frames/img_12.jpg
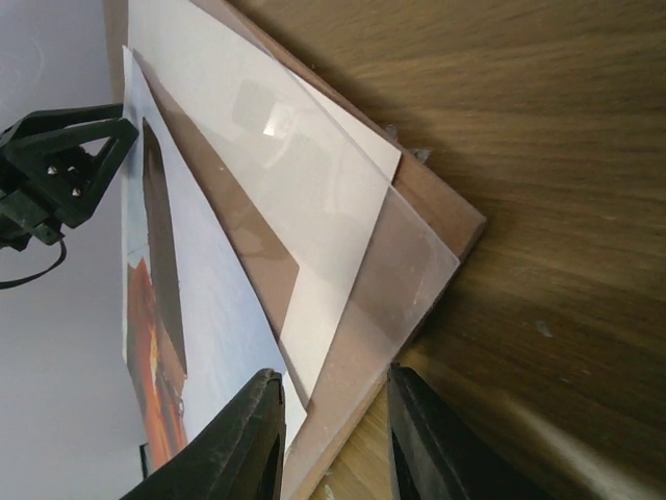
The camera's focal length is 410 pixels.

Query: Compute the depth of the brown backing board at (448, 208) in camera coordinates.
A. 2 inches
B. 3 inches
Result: B. 3 inches
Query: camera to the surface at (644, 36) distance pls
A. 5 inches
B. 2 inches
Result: B. 2 inches
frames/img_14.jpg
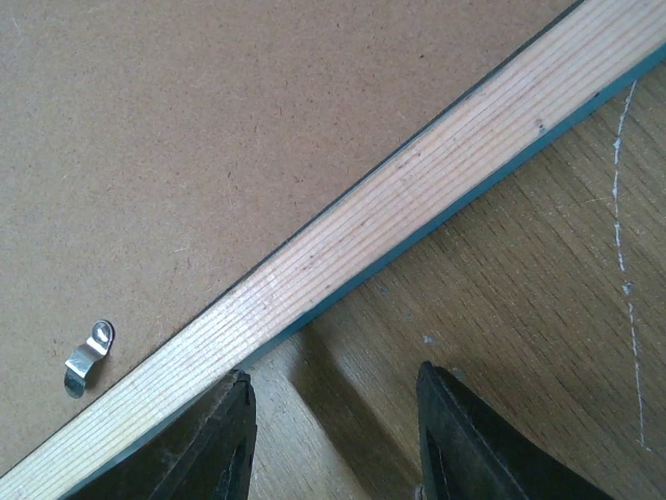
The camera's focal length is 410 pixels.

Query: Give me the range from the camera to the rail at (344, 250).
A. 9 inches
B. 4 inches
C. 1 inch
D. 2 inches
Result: B. 4 inches
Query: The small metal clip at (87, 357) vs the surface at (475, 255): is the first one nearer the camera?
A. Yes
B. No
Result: B. No
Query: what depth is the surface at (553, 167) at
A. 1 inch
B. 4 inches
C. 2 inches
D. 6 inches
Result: B. 4 inches
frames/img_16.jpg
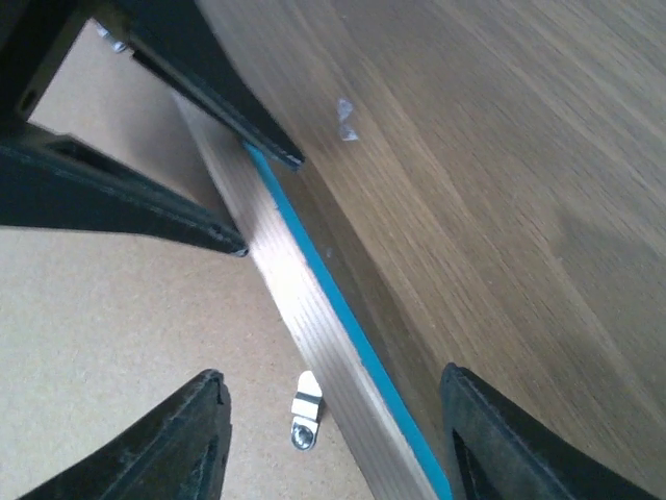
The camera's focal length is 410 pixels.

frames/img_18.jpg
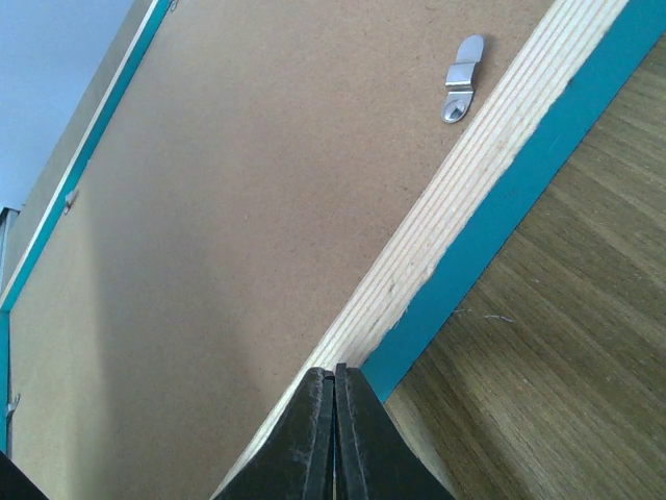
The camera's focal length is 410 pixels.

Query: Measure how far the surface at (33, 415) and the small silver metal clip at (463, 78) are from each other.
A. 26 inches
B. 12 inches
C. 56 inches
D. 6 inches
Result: B. 12 inches
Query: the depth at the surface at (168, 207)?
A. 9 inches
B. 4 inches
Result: A. 9 inches
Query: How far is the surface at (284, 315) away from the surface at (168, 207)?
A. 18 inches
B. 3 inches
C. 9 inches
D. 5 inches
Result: D. 5 inches
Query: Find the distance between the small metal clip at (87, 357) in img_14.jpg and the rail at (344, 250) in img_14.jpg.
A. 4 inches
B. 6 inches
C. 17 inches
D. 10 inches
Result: A. 4 inches
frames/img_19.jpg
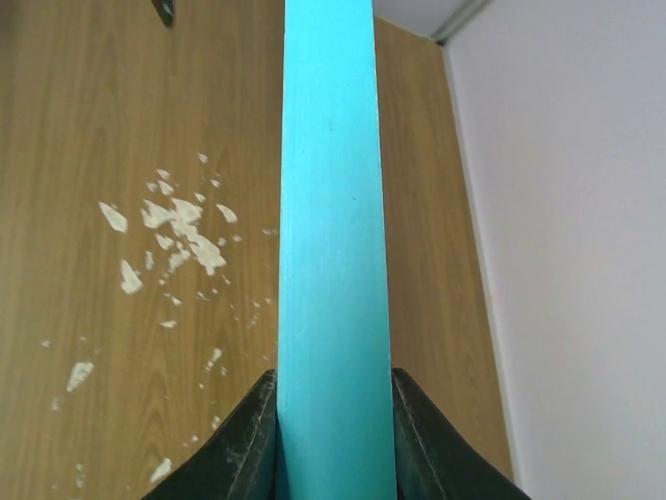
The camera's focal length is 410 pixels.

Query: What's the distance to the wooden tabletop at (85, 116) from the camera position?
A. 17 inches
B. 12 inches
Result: A. 17 inches
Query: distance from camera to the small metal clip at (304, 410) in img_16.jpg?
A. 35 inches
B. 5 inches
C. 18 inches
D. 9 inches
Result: B. 5 inches
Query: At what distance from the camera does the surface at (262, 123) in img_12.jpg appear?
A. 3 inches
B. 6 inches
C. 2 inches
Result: B. 6 inches
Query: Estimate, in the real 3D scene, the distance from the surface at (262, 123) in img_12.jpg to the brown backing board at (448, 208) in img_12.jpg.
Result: 3 inches
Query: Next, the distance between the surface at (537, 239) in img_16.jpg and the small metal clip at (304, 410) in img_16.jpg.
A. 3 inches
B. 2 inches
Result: A. 3 inches
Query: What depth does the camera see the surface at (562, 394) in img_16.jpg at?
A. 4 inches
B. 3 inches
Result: A. 4 inches
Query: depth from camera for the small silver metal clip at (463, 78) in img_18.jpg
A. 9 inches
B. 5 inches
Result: B. 5 inches
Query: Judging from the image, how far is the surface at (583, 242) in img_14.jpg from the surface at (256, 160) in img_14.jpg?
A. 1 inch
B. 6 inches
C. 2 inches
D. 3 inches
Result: D. 3 inches
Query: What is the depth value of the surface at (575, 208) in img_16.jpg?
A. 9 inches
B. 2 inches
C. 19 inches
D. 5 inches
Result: D. 5 inches
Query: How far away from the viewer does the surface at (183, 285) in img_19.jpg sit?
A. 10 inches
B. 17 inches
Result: B. 17 inches
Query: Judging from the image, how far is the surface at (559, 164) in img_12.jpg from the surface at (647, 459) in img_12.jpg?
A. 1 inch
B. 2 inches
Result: B. 2 inches
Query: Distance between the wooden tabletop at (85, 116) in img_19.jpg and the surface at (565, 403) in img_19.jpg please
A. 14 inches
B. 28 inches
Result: B. 28 inches
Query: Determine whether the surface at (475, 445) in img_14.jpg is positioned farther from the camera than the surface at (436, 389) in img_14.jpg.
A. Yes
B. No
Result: B. No
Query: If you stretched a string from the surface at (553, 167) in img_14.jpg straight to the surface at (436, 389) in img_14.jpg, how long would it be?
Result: 2 inches
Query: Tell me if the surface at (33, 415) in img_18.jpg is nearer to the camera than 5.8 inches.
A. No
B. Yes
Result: A. No
